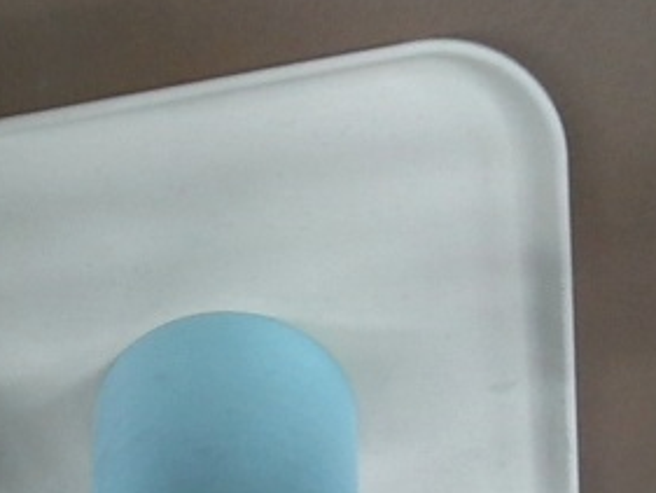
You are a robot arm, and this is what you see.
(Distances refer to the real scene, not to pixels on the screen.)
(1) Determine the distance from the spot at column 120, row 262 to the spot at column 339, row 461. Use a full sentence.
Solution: As the crow flies, the spot at column 120, row 262 to the spot at column 339, row 461 is 77 mm.
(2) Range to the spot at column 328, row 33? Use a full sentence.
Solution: As far as I can tell, the spot at column 328, row 33 is 223 mm from the camera.
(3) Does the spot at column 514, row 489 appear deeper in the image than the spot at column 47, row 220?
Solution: yes
